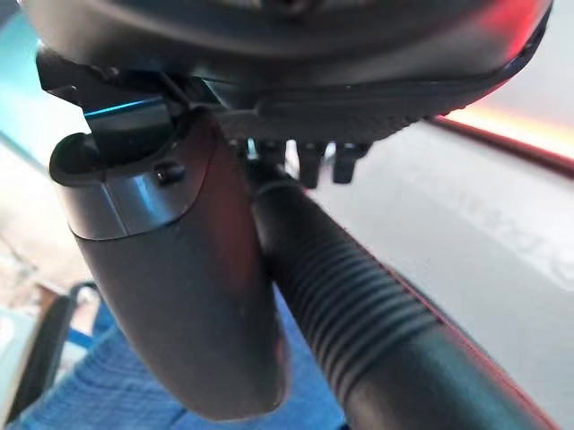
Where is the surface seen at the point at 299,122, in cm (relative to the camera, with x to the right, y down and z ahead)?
(0.3, -2.6, 6.8)

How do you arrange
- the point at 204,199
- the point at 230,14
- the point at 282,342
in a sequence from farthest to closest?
the point at 282,342 > the point at 204,199 > the point at 230,14

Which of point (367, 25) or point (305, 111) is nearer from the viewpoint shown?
point (367, 25)

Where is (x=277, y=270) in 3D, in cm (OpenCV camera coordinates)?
(-0.2, 1.3, 7.5)

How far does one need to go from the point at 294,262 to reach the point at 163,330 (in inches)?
1.46

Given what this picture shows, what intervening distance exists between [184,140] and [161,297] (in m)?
0.037

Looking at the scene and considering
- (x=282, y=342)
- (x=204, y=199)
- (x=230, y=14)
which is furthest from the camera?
(x=282, y=342)

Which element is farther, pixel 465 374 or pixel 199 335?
pixel 199 335

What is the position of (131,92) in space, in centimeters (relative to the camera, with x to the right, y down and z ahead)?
(-3.1, -2.6, 5.4)

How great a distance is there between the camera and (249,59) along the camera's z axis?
4.8 cm

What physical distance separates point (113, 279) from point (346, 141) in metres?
0.069

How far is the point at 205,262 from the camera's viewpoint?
0.063 metres

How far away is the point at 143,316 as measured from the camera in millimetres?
66

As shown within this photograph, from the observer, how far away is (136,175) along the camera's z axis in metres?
0.052

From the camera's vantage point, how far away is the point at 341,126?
0.227 ft

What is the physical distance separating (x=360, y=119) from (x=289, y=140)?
23 mm

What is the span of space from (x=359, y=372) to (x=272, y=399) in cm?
4.4

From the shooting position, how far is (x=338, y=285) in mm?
62

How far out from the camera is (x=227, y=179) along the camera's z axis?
2.60 inches

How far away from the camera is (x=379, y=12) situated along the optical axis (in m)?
0.041

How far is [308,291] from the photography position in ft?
0.214
